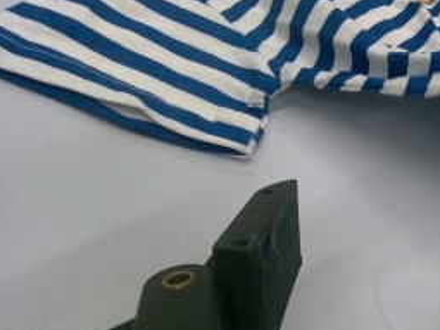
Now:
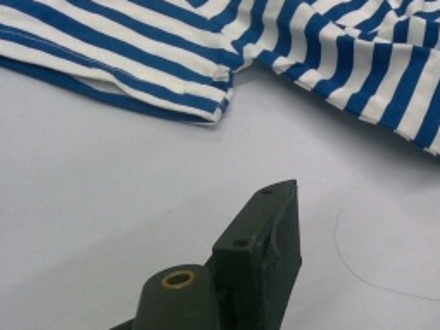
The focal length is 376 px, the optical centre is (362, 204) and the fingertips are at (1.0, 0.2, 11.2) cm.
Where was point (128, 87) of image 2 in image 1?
[157, 114]
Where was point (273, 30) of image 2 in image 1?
[314, 44]
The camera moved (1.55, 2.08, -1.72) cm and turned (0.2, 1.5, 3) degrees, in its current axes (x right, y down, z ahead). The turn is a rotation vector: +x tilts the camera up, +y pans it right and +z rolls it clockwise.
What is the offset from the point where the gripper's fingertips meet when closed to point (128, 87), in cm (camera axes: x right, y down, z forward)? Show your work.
Match in image 1: (157, 114)
Lens distortion: small
Without the rotation = (157, 114) rotated by (-0.2, -1.5, -3) degrees = (140, 125)
Shift in y = 125 - 87 = 38 px
Pixels from centre = 125 - 204 = -79 px
Depth = (focal length * move down - pixels from centre * move ahead) / shift = (376 * 2.08 - (-79) * (-1.72)) / 38 = (782.08 - 135.88) / 38 = 646.2 / 38 = 17.0 cm
Right of the camera = (x - centre x) * depth / focal length = (128 - 362) * 17.0 / 376 = -10.6 cm
Down from the camera = (y - centre y) * depth / focal length = (87 - 204) * 17.0 / 376 = -5.3 cm
Offset = (right, down, depth) - fingertips = (-10.6, -5.3, 17.0) - (1.0, 0.2, 11.2) = (-11.6, -5.5, 5.8) cm
Between the fingers? no
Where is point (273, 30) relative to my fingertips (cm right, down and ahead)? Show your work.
Match in image 1: (314, 44)
Lens distortion: small
Without the rotation = (314, 44) rotated by (-0.2, -1.5, -3) degrees = (296, 48)
Shift in x = 296 - 273 = 23 px
Pixels from centre = 296 - 362 = -66 px
Depth = (focal length * move right - pixels from centre * move ahead) / shift = (376 * 1.55 - (-66) * (-1.72)) / 23 = (582.8 - 113.52) / 23 = 469.28 / 23 = 20.4 cm
Right of the camera = (x - centre x) * depth / focal length = (273 - 362) * 20.4 / 376 = -4.8 cm
Down from the camera = (y - centre y) * depth / focal length = (30 - 204) * 20.4 / 376 = -9.4 cm
Offset = (right, down, depth) - fingertips = (-4.8, -9.4, 20.4) - (1.0, 0.2, 11.2) = (-5.8, -9.6, 9.2) cm
Between the fingers? no
